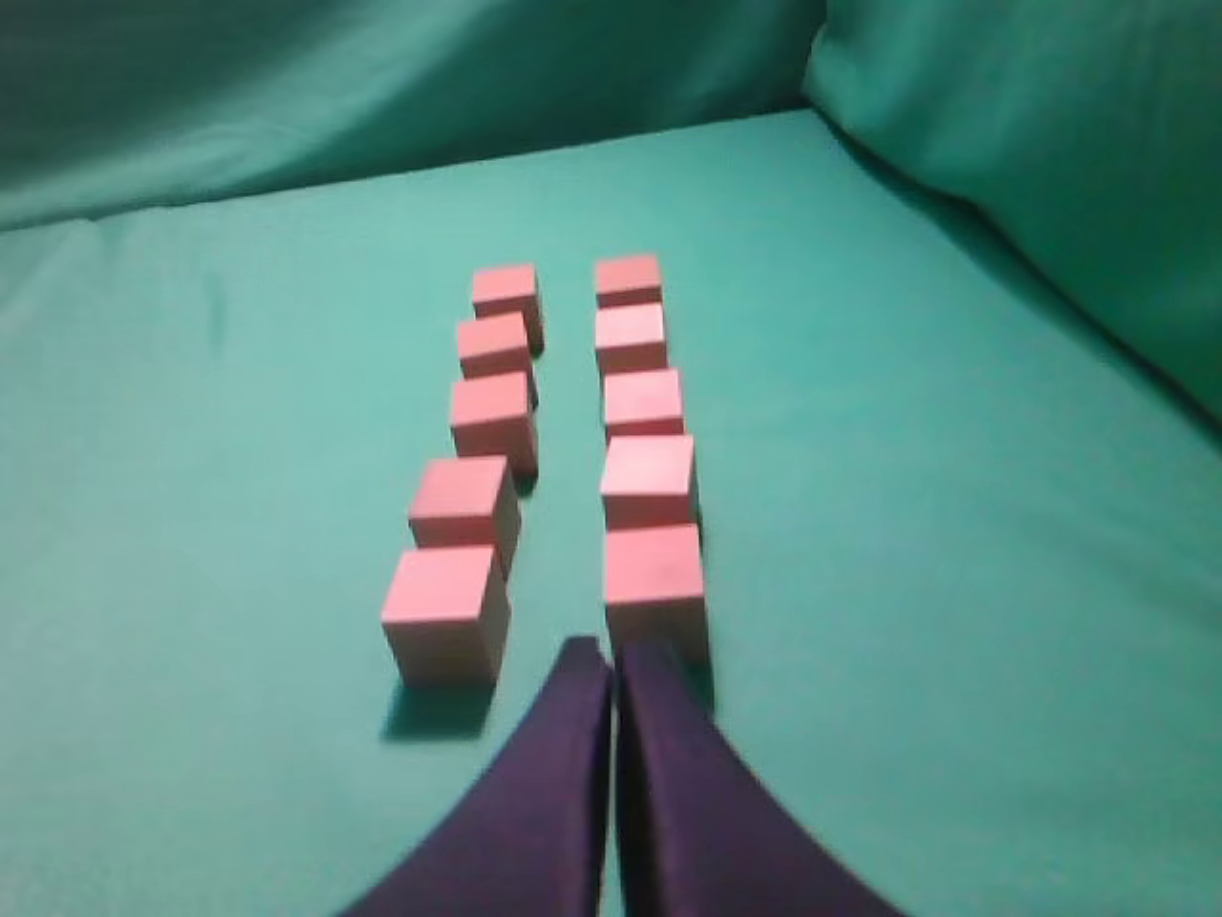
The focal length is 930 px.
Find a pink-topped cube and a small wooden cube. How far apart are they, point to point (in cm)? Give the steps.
Pink-topped cube: pixel (464, 505), depth ~ 31.8 cm
Small wooden cube: pixel (489, 409), depth ~ 36.6 cm
Difference in the image plane ~ 3.3 cm
Depth difference = 36.6 - 31.8 = 4.8 cm
Total distance = sqrt(difference in the image plane**2 + depth difference**2) = sqrt(3.3**2 + 4.8**2) = 5.8 cm
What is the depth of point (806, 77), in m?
0.71
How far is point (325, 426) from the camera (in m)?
0.41
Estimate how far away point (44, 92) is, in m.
0.65
